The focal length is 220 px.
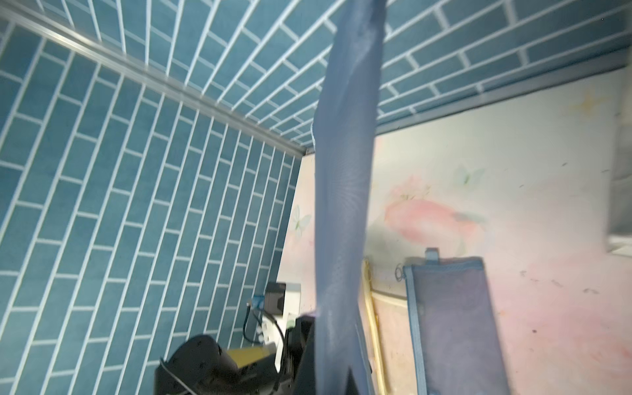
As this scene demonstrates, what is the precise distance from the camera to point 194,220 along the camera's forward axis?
0.615m

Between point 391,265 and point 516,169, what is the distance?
0.792 feet

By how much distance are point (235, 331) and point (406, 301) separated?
0.556m

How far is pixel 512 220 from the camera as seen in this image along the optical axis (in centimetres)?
31.0

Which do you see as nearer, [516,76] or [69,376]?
[516,76]

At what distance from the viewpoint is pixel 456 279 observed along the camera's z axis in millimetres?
342

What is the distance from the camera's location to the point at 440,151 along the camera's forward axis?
41.1 cm

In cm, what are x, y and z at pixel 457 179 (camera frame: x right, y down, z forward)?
(23.7, -3.9, 37.7)

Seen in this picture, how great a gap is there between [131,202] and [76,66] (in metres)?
0.282

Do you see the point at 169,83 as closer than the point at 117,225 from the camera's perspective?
No

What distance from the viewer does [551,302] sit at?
10.39 inches

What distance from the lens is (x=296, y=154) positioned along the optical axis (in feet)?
2.621

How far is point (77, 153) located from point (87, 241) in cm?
17.8

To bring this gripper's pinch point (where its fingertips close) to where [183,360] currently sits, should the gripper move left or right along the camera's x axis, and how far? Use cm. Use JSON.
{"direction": "left", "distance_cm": 13.0}

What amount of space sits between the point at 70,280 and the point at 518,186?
2.761 feet

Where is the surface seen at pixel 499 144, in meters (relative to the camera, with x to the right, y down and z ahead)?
(0.281, -0.085, 0.343)

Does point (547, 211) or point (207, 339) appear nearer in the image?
point (207, 339)

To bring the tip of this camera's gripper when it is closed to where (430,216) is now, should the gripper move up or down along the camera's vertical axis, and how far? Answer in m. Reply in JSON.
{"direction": "up", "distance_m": 0.029}

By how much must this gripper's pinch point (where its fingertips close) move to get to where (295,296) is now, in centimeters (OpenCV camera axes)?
(-2.9, 5.6, 17.9)

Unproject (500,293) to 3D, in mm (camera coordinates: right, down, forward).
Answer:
(248, 113, 301)

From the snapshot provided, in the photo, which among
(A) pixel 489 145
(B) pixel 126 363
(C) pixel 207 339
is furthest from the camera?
(B) pixel 126 363

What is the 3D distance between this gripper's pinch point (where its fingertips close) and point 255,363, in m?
0.216

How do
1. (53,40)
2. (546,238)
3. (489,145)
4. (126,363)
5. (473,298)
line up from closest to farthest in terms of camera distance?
(546,238) < (473,298) < (489,145) < (53,40) < (126,363)

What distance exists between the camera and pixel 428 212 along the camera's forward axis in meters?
0.399

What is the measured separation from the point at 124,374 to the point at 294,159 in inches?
27.81

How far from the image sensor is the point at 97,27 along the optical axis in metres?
0.440

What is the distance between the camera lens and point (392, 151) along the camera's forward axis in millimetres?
491
